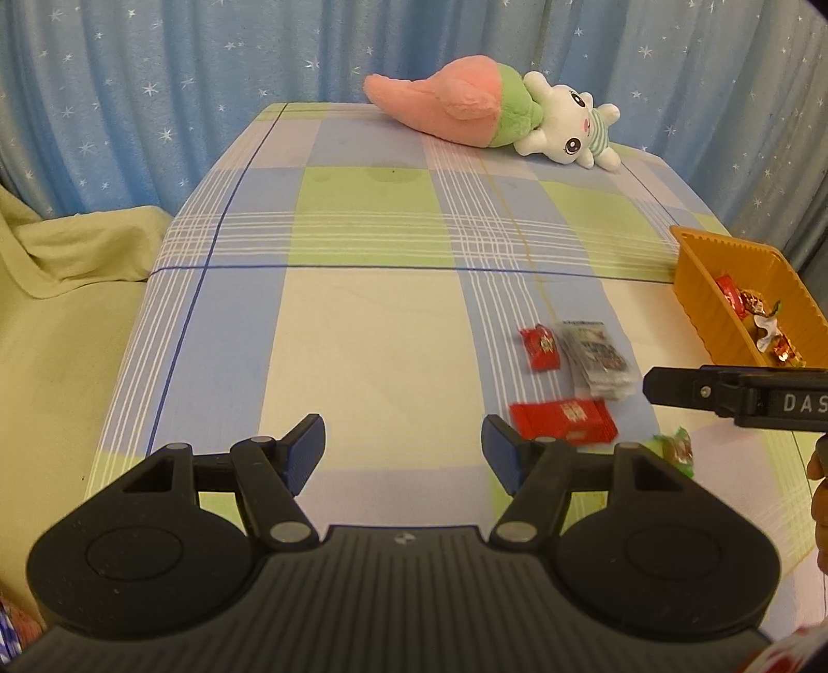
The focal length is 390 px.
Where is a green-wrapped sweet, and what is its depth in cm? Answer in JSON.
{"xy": [675, 449], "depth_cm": 22.5}
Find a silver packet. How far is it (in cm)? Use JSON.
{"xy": [597, 357], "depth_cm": 24.6}
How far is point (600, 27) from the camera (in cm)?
52.9
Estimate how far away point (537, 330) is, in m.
0.28
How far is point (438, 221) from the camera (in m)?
0.38
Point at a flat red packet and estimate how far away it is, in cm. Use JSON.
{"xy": [563, 420], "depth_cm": 22.6}
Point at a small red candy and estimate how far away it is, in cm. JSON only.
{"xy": [540, 347], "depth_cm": 27.3}
